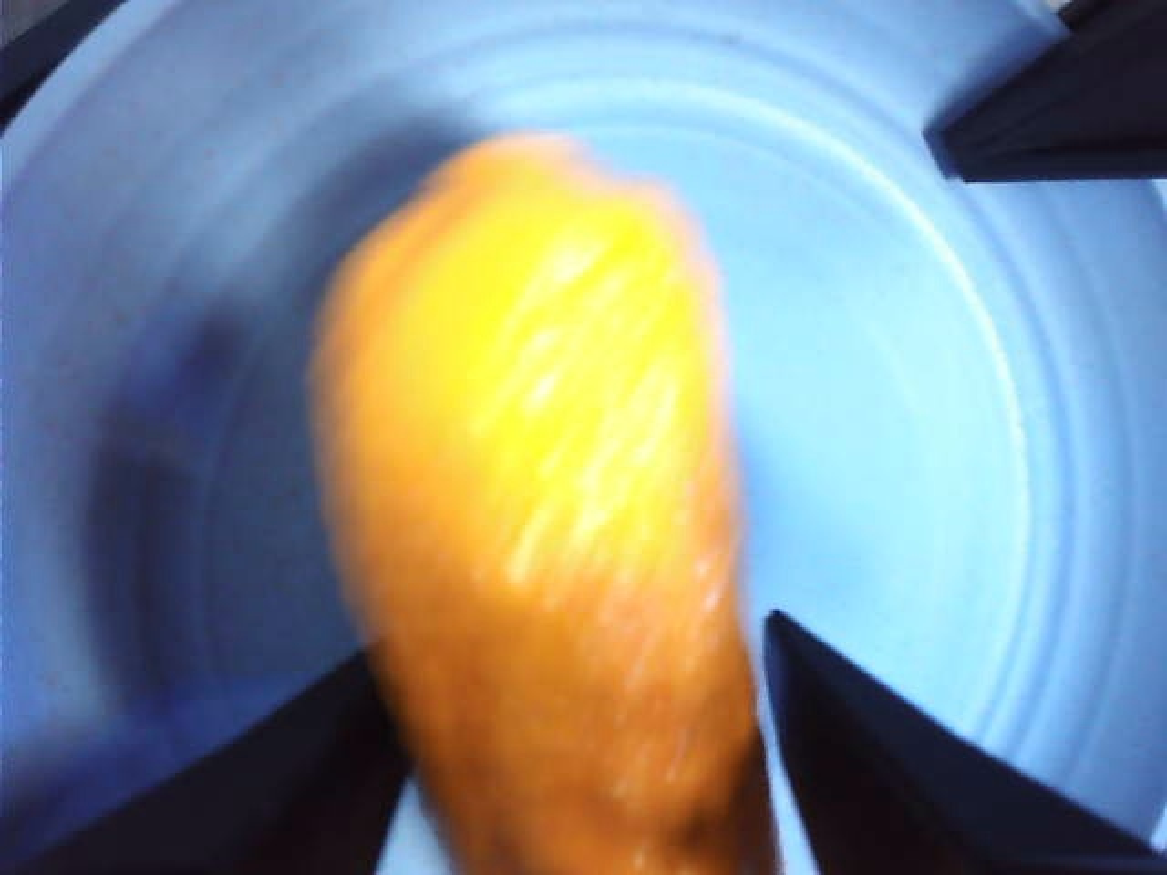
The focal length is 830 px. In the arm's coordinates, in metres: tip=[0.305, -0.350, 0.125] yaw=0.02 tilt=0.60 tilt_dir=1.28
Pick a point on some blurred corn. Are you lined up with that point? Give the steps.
Blurred corn: at (549, 527)
Where the gripper would land if lowered vertically: (603, 637)
Error right in the picture ≈ -0.013 m
Error up in the picture ≈ 0.013 m
Picture right, in the arm's axes = (cos(yaw), sin(yaw)) = (cos(0.02), sin(0.02)) = (1.000, 0.020)
Picture up, in the arm's axes = (-sin(yaw), cos(yaw)) = (-0.020, 1.000)
Move = error right × picture right + error up × picture up = -0.013 × (1.000, 0.020) + 0.013 × (-0.020, 1.000) = (-0.013, 0.013) m
Goal = tip + move = (0.305, -0.350) + (-0.013, 0.013) = (0.292, -0.337) m
Distance to move = √((-0.013)² + 0.013²) = 0.018 m
Lined up (within 0.02 m)? 0.018 < 0.02, so yes
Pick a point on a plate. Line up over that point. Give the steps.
Plate: at (950, 456)
Where the gripper would land if lowered vertically: (603, 637)
Error right in the picture ≈ 0.075 m
Error up in the picture ≈ 0.034 m
Picture right, in the arm's axes = (cos(yaw), sin(yaw)) = (cos(0.02), sin(0.02)) = (1.000, 0.020)
Picture up, in the arm's axes = (-sin(yaw), cos(yaw)) = (-0.020, 1.000)
Move = error right × picture right + error up × picture up = 0.075 × (1.000, 0.020) + 0.034 × (-0.020, 1.000) = (0.074, 0.036) m
Goal = tip + move = (0.305, -0.350) + (0.074, 0.036) = (0.379, -0.314) m
Distance to move = √(0.074² + 0.036²) = 0.082 m
Lined up already (within 0.02 m)? 0.082 ≥ 0.02, so no
